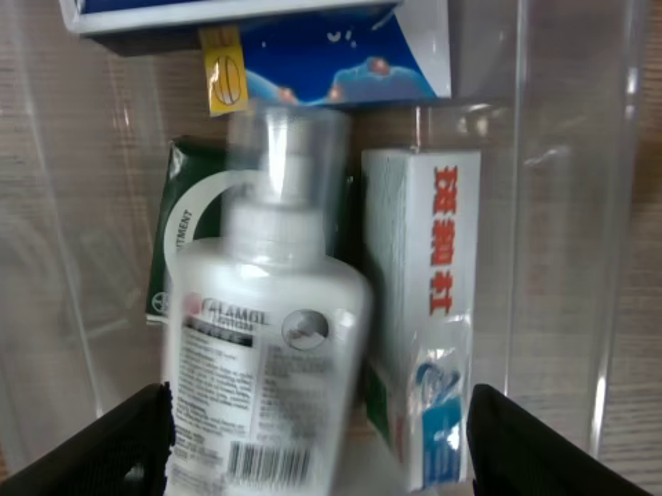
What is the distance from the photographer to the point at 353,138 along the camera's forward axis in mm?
182

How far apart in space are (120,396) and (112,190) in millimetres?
89

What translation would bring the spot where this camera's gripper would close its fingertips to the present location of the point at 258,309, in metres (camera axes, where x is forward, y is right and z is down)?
(0.038, -0.019, -0.016)

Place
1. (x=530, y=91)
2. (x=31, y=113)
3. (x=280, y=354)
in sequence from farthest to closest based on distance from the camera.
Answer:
(x=530, y=91) > (x=31, y=113) > (x=280, y=354)

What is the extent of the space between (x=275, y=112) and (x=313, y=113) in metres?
0.012

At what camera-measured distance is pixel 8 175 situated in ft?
0.550

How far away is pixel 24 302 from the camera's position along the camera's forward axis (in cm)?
17.9

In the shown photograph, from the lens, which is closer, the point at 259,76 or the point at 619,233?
the point at 259,76

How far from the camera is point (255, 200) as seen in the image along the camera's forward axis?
136 mm

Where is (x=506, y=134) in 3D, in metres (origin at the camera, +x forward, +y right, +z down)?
(0.192, 0.075, -0.049)

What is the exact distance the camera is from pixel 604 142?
199mm

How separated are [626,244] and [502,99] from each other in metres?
0.094

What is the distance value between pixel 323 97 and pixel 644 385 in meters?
0.224

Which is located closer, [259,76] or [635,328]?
[259,76]

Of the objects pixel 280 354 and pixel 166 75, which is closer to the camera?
pixel 280 354

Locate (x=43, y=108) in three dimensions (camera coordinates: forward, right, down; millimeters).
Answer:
(164, -107, -52)

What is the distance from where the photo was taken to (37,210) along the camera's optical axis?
172 millimetres

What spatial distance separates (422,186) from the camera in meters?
0.132

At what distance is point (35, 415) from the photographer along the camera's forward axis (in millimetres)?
189

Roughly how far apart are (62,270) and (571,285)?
0.741ft

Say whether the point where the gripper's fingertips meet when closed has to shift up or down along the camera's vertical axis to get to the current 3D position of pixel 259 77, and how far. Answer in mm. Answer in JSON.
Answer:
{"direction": "up", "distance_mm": 87}

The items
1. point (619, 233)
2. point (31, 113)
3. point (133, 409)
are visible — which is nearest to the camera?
point (133, 409)

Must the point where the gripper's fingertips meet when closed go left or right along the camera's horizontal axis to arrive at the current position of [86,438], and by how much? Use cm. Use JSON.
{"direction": "left", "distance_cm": 3.6}

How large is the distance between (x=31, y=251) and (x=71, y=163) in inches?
1.55

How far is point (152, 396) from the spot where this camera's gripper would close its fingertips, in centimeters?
3.4

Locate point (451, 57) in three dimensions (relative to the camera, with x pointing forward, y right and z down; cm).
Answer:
(18.2, 4.9, -7.8)

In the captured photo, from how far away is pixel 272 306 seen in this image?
0.134 metres
